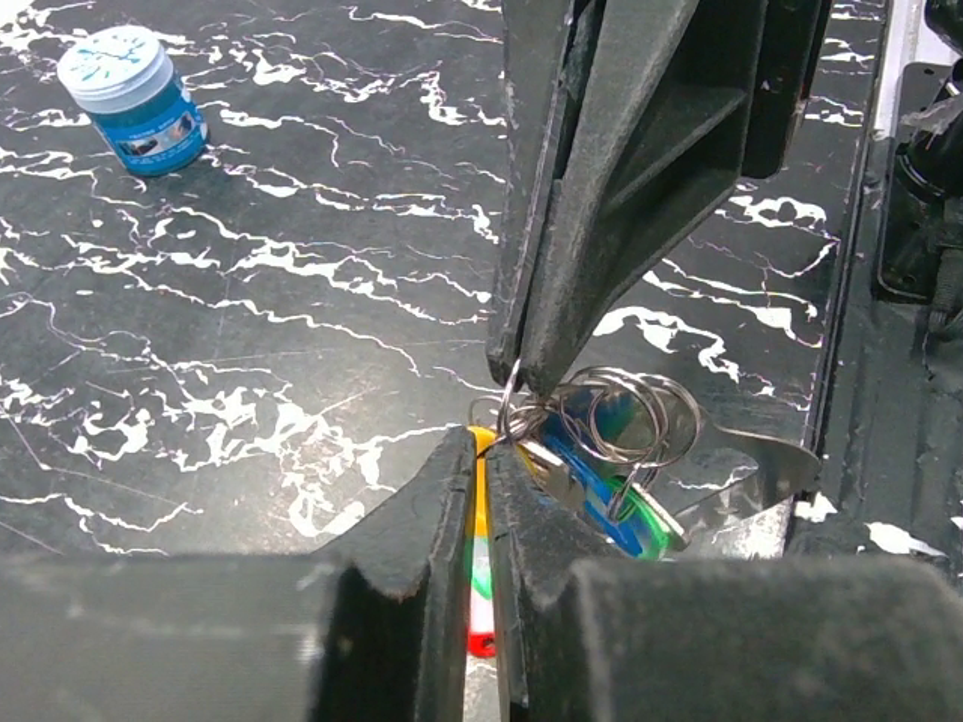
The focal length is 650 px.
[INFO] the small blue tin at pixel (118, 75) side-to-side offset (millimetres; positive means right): -223
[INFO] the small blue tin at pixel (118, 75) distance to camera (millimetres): 391
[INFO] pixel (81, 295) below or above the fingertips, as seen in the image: above
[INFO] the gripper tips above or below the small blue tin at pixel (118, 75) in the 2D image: below
